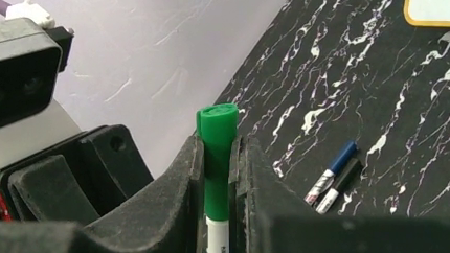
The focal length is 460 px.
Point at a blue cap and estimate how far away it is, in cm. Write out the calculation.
Position in the image: (350, 147)
Edge pixels: (332, 170), (355, 142)
Size in pixels = sqrt((355 - 332)**2 + (170 - 142)**2) = 36 px
True size ~ 4.1 cm
Depth = focal length * true size / size in pixels = 460 * 4.1 / 36 = 52.4 cm
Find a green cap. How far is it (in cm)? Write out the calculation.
Position in the image: (218, 116)
Edge pixels: (217, 105), (217, 221)
Size in pixels = 221 - 105 = 116 px
True size ~ 3.8 cm
Depth = focal length * true size / size in pixels = 460 * 3.8 / 116 = 15.1 cm
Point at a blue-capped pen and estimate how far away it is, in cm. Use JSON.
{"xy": [325, 181], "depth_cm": 51.0}
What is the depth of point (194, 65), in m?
0.82
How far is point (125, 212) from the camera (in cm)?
8.3
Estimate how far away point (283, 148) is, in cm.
60.7
